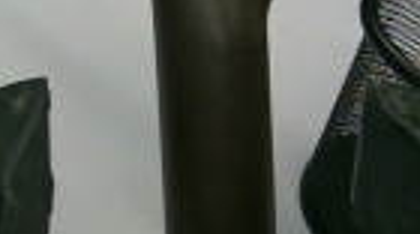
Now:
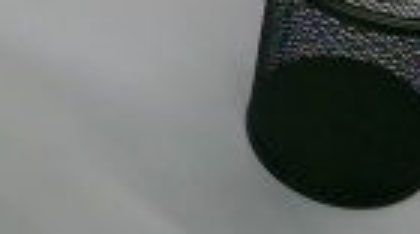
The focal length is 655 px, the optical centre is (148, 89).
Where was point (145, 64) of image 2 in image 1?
hidden
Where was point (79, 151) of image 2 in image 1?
[127, 199]
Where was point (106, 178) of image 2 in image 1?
[154, 231]
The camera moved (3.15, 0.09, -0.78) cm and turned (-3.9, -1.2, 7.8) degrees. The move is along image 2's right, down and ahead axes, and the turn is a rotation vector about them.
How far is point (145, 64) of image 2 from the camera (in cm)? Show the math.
Same point in image 1: hidden, so can't triangulate
Estimated depth ≈ 31.7 cm
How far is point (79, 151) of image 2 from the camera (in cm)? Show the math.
Same point in image 1: (127, 199)
Lens distortion: small
Corrected for the turn = (127, 199) rotated by (3.9, 1.2, -7.8) degrees = (153, 155)
Parallax in x = 153 − 79 = 74 px
Pixels from centre = 153 − 148 = 5 px
Depth = (focal length × move right − pixels from centre × move ahead) ÷ parallax = (655 × 3.15 − 5 × (-0.78)) ÷ 74 = (2063.25 − (-3.9)) ÷ 74 = 2067.15 ÷ 74 = 27.9 cm
